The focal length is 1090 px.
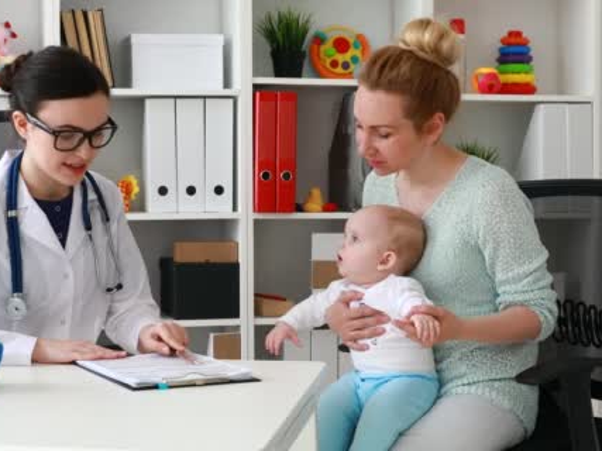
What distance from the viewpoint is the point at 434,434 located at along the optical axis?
193cm

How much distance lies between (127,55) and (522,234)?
1935mm

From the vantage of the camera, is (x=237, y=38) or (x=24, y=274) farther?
(x=237, y=38)

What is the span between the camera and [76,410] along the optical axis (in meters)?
1.41

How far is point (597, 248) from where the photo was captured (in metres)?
2.32

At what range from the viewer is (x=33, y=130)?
2030 mm

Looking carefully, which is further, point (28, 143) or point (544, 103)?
point (544, 103)

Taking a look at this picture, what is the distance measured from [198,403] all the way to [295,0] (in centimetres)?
255

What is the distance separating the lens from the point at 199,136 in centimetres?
340

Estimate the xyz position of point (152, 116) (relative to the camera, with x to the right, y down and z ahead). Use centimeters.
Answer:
(-46, -34, 337)

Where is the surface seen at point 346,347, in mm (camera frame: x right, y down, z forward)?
(90, 244, 2178)

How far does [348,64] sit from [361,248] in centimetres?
168

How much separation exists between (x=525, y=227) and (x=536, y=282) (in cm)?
11

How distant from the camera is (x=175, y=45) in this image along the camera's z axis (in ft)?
11.3

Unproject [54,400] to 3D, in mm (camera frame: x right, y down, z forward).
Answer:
(-340, 242, 1483)

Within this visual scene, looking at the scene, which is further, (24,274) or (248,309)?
(248,309)

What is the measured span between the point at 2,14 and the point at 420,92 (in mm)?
1963

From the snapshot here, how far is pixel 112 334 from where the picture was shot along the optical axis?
7.01 ft

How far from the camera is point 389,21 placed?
12.7 ft

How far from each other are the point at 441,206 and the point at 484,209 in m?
0.10

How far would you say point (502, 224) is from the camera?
2.03m
